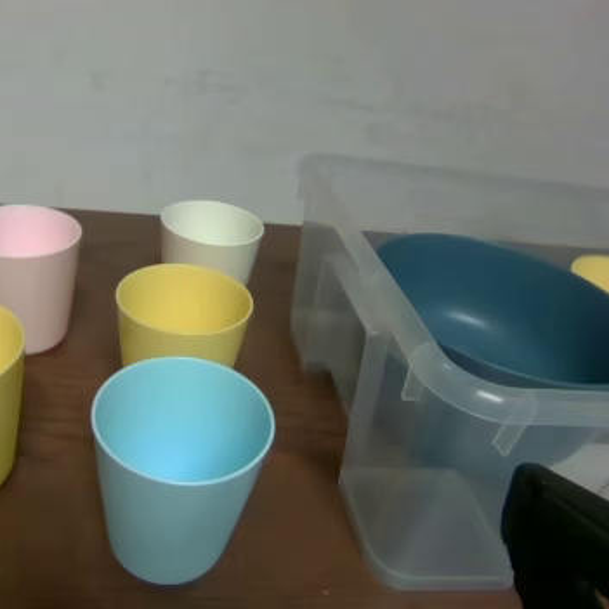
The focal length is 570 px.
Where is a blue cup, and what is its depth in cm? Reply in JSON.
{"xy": [183, 417], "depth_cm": 27.6}
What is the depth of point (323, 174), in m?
0.38
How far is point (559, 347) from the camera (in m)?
0.38
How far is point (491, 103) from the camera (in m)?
0.59
